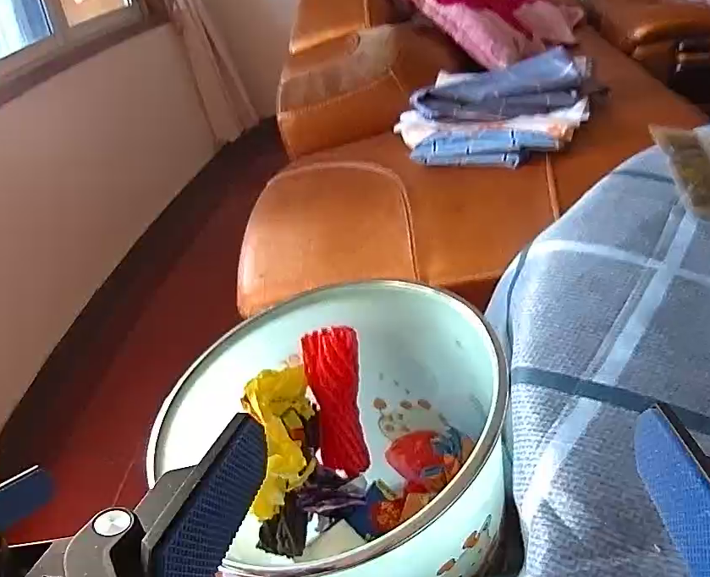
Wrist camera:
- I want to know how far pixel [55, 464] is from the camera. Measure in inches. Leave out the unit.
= 48.6
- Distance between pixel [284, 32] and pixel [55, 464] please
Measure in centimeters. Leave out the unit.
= 226.3
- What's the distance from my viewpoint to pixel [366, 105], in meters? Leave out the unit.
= 1.187
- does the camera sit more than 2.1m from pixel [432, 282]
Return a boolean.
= false
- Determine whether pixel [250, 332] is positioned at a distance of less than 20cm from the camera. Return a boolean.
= false
